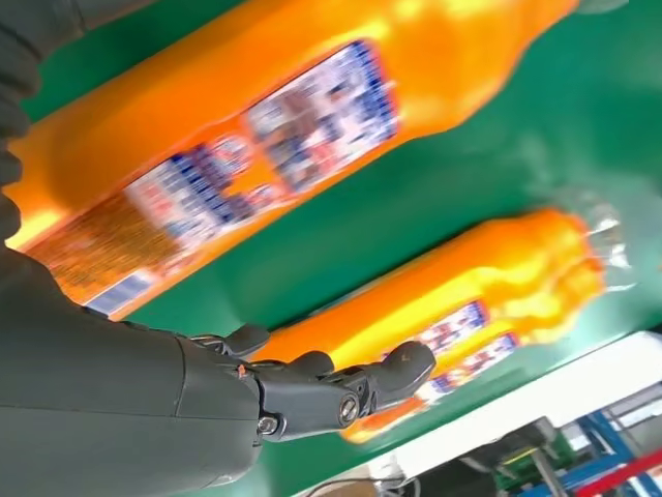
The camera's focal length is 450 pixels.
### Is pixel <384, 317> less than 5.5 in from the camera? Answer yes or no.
No

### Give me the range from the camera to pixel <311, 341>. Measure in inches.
12.0 in

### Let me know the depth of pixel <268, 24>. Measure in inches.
6.3 in

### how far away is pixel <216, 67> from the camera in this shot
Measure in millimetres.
161 mm

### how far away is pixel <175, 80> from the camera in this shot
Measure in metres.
0.160 m

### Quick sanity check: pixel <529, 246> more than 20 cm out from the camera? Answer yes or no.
Yes

